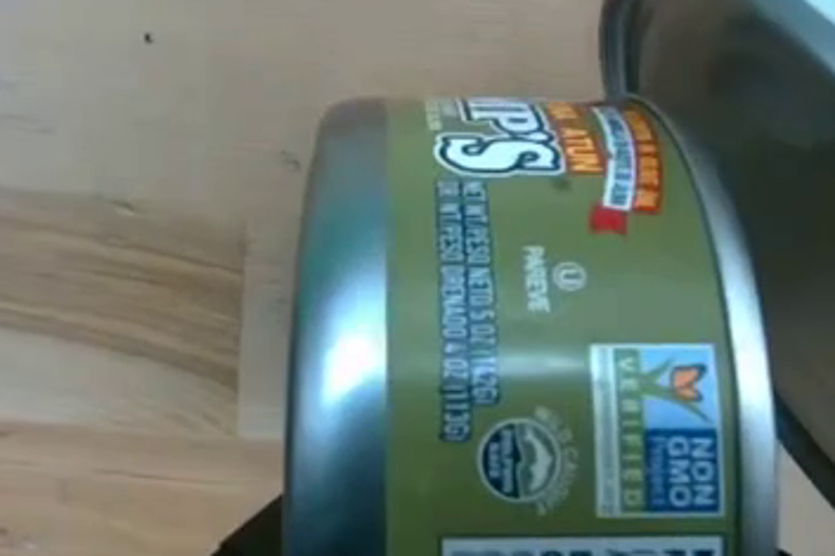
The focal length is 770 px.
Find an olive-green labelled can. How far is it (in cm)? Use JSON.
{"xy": [533, 507], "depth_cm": 5.5}
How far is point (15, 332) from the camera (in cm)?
13.2
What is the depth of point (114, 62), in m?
0.11
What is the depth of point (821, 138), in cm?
6.3
